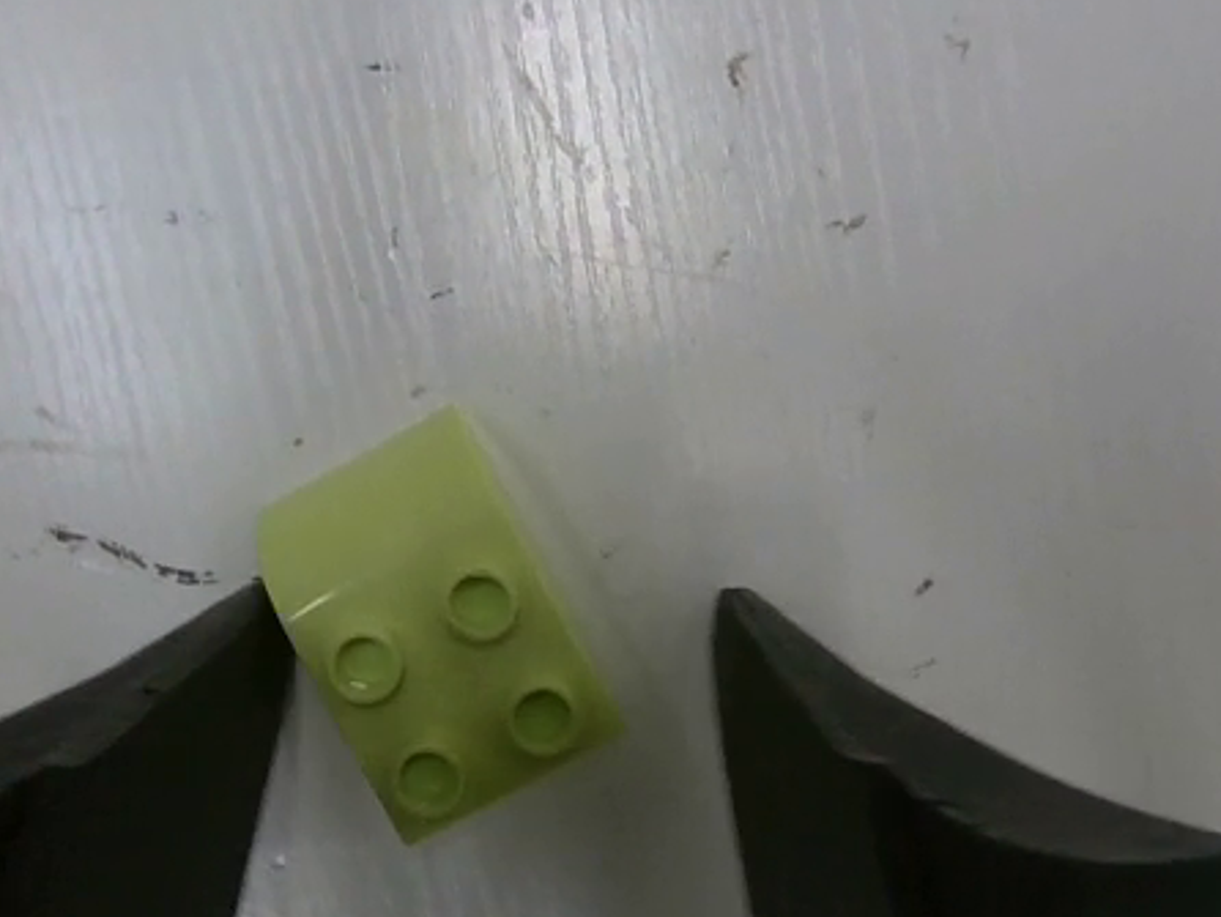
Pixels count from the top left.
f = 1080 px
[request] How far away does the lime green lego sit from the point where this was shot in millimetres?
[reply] It's about 124 mm away.
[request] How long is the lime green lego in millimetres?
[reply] I make the lime green lego about 45 mm.
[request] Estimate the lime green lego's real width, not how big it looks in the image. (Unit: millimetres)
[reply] I'd estimate 28 mm.
